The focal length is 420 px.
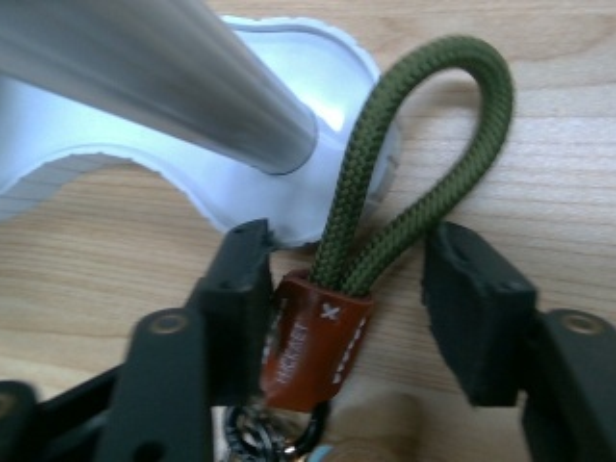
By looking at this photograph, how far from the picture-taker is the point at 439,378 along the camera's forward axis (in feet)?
0.359

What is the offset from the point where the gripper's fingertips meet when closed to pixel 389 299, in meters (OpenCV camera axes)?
(0.011, 0.012, 0.000)

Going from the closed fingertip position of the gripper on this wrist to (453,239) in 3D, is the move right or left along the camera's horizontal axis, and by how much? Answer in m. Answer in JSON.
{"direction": "right", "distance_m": 0.018}

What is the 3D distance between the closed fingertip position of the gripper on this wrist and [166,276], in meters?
0.059

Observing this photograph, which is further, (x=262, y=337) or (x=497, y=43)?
(x=497, y=43)

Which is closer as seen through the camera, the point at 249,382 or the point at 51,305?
the point at 249,382

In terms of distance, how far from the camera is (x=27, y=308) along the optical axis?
14.9 cm

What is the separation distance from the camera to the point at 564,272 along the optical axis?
0.100 meters

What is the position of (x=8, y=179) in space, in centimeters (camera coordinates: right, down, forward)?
(-9.4, -1.6, 13.2)

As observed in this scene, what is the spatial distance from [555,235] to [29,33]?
10.8cm

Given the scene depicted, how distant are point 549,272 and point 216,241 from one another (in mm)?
91

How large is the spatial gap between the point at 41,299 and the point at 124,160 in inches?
2.34

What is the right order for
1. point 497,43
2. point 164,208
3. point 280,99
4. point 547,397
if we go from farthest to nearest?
point 164,208 > point 497,43 > point 280,99 > point 547,397

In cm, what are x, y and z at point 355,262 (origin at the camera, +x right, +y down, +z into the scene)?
(1.0, 0.7, 8.8)

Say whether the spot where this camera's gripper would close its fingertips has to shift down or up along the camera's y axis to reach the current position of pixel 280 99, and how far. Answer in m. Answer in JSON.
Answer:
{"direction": "up", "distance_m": 0.032}

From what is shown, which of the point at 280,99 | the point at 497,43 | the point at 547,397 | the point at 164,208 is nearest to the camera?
the point at 547,397

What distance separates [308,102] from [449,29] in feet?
0.135

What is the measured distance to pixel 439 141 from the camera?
0.108m

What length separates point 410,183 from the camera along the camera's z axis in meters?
0.110

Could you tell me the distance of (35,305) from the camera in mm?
148

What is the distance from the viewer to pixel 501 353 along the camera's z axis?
6.8 centimetres

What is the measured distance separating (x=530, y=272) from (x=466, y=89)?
49mm

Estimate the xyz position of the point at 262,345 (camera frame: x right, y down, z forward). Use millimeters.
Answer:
(-9, 22, 81)

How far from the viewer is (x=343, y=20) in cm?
11.5

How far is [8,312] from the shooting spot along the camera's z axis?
151mm

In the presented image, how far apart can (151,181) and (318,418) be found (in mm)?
87

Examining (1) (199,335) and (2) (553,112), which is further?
(2) (553,112)
